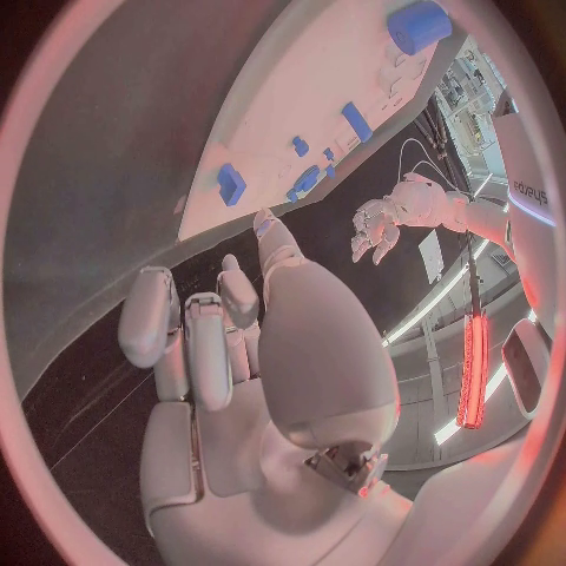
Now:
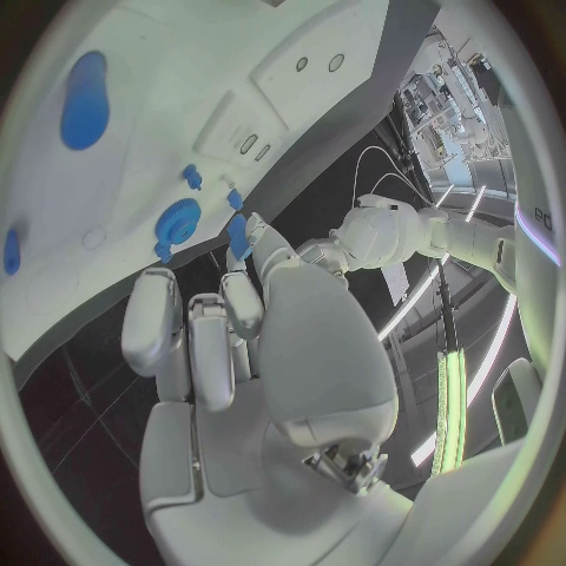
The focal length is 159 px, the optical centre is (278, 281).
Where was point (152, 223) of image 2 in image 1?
[297, 174]
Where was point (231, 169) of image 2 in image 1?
[335, 152]
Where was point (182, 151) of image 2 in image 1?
[329, 140]
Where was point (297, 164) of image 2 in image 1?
[359, 150]
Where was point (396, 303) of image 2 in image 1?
[431, 281]
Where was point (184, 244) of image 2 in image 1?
[290, 197]
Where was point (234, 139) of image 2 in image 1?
[347, 138]
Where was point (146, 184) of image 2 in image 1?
[312, 151]
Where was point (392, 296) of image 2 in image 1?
[428, 274]
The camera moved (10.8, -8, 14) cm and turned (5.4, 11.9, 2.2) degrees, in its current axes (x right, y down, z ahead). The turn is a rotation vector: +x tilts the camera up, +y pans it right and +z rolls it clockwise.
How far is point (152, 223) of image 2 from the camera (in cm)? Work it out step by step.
In image 1: (297, 174)
Lens distortion: too large to triangulate
Estimated depth ≈ 13.6 cm
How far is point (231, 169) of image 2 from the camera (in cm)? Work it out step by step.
In image 1: (335, 152)
Lens distortion: too large to triangulate
Estimated depth ≈ 17.6 cm
